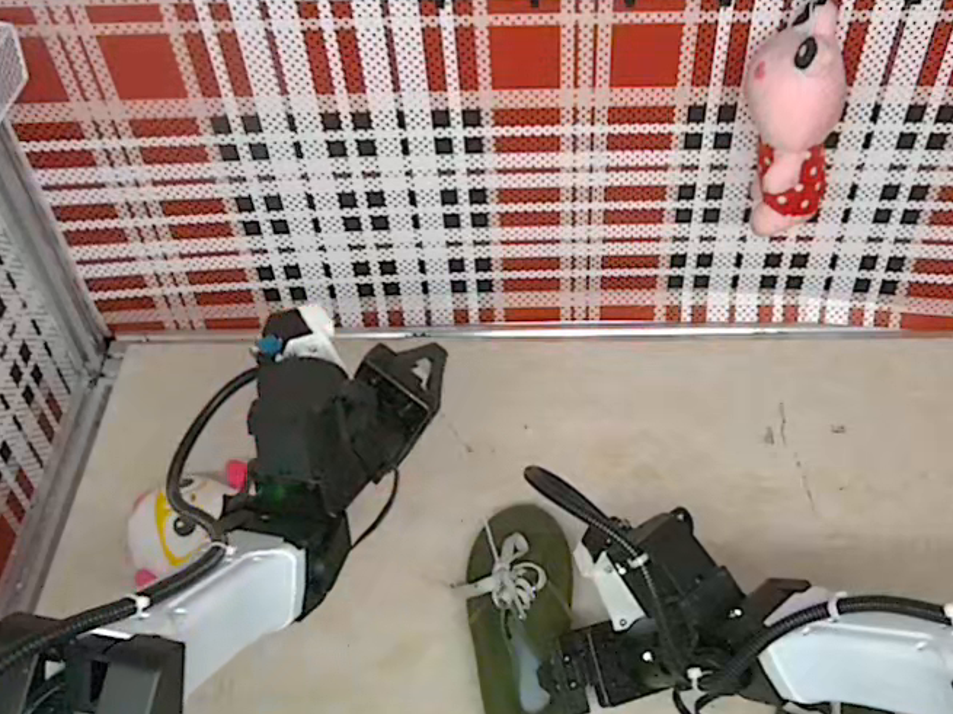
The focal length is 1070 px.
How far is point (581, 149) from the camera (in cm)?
110.2
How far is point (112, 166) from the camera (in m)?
1.10
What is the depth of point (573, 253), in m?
1.22
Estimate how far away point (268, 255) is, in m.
1.20
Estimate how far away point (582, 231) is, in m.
1.20
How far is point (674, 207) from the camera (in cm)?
117.1
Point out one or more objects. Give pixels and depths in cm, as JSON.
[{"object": "pink hanging plush toy", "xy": [795, 63], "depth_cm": 91.8}]
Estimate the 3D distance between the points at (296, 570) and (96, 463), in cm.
57.1
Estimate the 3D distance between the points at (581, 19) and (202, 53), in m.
0.36
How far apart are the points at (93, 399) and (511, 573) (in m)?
0.59
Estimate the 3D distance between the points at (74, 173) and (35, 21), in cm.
16.8
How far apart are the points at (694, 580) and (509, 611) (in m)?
0.23
